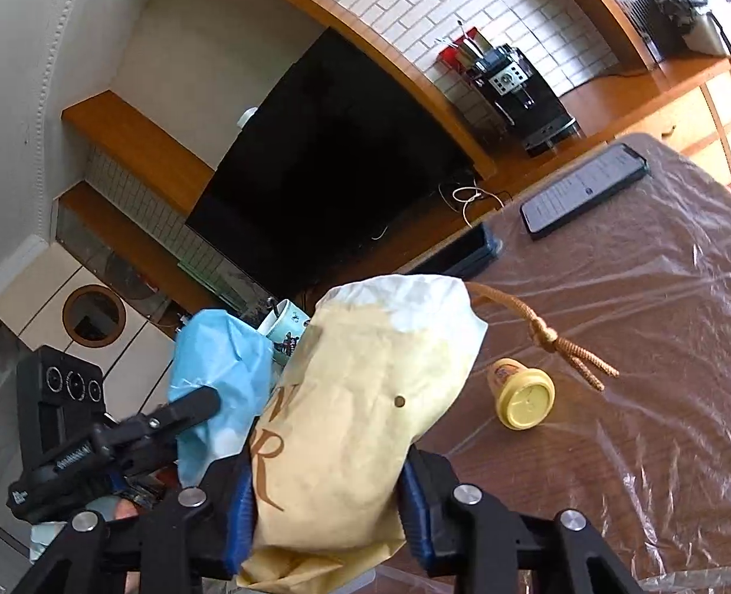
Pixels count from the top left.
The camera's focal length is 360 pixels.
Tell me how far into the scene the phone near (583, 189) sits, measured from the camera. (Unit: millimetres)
278 mm

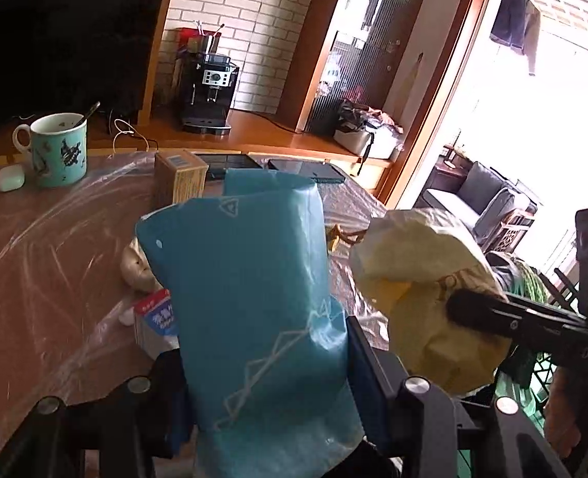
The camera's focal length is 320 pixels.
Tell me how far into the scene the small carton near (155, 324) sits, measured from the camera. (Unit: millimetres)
200 mm

